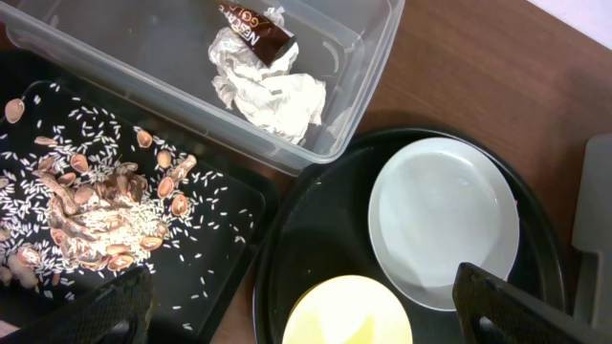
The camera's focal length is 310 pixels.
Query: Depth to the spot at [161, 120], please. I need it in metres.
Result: 0.303 metres
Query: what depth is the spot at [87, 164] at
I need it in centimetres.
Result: 28.4 centimetres
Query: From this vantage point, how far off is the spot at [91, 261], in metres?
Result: 0.271 metres
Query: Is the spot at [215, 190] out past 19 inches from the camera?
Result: no
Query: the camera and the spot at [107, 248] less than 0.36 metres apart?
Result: yes
